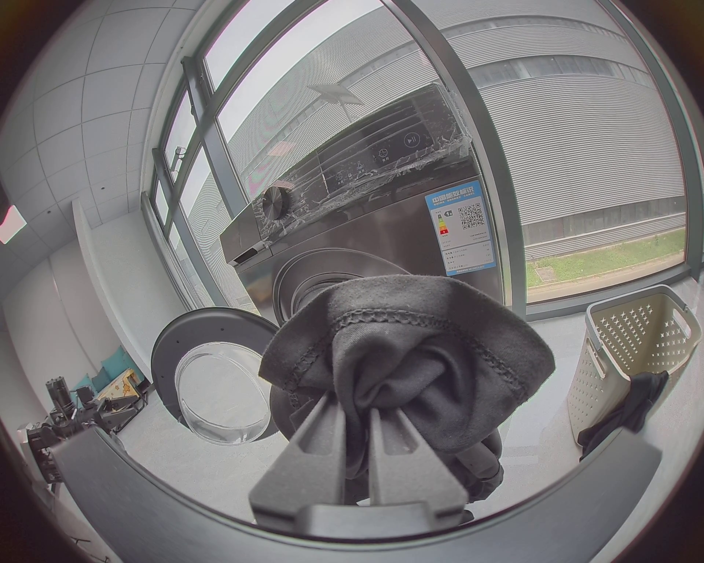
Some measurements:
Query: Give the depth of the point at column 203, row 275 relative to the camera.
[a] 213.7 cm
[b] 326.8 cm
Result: a
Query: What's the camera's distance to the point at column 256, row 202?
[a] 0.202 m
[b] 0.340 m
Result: b
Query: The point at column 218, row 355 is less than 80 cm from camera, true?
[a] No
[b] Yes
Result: b
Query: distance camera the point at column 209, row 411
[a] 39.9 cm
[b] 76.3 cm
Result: a
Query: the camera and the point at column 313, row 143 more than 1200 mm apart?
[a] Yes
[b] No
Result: b
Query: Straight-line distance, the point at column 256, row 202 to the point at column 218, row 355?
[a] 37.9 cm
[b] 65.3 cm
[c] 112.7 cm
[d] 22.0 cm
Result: a
